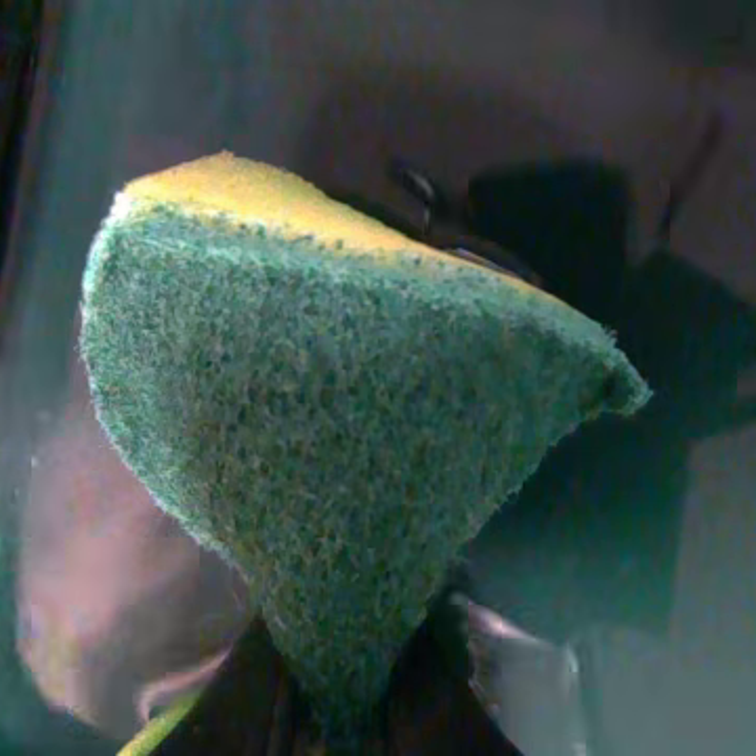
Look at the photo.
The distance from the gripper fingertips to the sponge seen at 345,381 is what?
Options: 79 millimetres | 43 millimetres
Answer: 43 millimetres
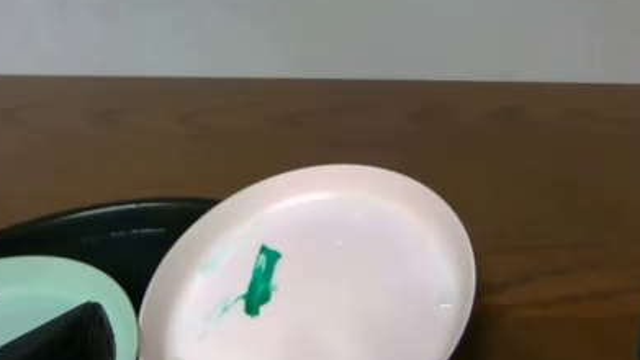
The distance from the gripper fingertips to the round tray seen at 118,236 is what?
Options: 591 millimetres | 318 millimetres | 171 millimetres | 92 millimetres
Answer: 318 millimetres
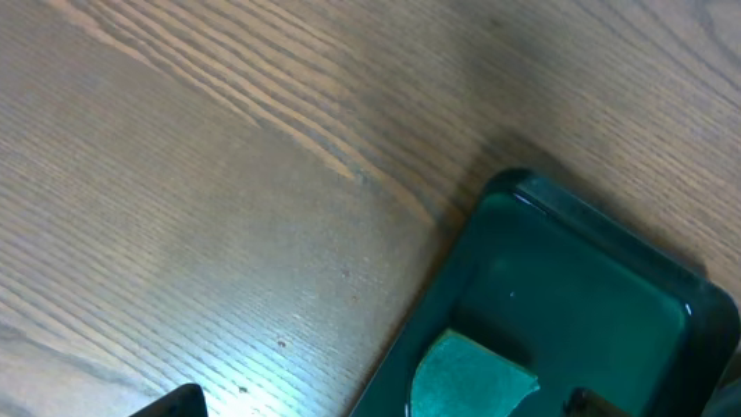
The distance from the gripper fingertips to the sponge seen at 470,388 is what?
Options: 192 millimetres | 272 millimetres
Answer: 192 millimetres
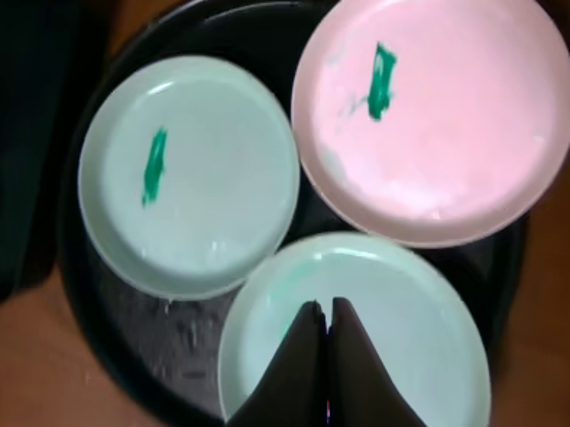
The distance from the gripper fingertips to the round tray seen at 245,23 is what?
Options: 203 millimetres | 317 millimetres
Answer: 317 millimetres
